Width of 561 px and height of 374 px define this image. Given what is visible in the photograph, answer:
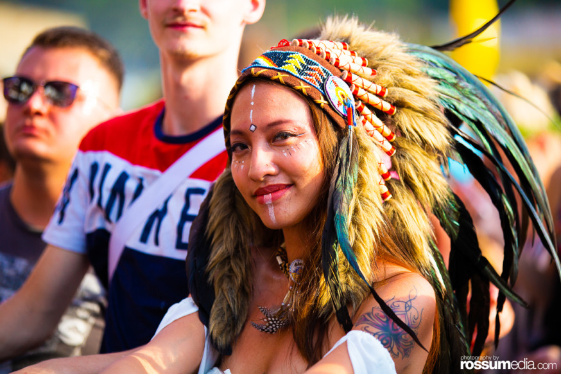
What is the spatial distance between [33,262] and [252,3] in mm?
1878

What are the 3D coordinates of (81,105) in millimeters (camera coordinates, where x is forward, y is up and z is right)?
(3219, 482, -1184)

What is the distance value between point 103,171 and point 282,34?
4721 millimetres

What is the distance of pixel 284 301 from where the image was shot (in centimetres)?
181

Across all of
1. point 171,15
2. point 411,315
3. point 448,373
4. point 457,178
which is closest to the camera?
point 411,315

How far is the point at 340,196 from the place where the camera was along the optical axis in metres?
1.62

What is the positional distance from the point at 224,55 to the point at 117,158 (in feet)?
2.30

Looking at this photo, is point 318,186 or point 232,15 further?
point 232,15

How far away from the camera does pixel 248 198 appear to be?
1787 millimetres

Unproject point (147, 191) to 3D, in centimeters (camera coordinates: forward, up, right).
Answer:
(240, -2, -59)

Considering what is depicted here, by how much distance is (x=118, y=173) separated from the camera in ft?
8.27

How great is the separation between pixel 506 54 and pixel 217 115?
6876 millimetres

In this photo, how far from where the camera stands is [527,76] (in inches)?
306

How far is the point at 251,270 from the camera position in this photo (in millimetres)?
1982

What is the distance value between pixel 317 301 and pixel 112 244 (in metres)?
1.18

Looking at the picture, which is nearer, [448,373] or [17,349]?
[448,373]

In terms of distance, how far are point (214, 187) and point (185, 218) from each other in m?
0.31

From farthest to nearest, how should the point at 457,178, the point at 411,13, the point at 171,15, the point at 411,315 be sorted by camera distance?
the point at 411,13 → the point at 457,178 → the point at 171,15 → the point at 411,315

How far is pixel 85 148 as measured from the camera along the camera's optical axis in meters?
2.70

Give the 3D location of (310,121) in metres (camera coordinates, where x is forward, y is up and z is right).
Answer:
(1.71, 0.21, 0.10)

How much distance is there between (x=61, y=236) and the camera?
2635 mm

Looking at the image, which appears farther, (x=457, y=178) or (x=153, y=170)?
(x=457, y=178)

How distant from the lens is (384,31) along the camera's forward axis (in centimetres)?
209
